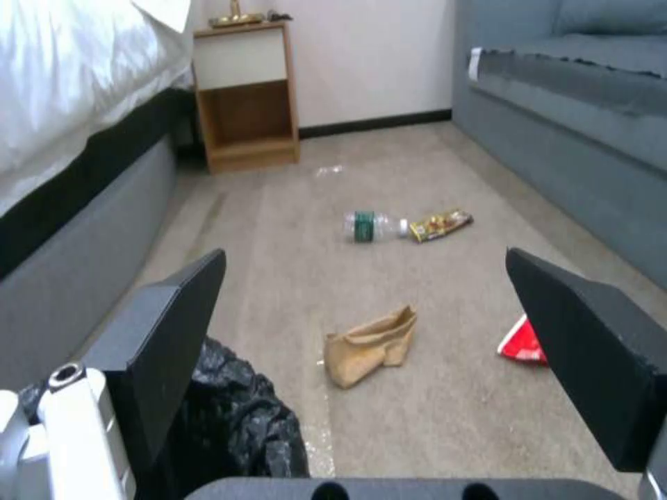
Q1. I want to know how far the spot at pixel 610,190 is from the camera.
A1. 791 mm

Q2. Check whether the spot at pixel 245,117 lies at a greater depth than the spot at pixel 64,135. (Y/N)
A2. Y

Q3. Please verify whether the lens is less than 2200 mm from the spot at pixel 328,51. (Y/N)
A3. Y

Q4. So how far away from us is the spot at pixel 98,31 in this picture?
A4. 814 mm

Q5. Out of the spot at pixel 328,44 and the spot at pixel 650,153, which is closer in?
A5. The spot at pixel 650,153

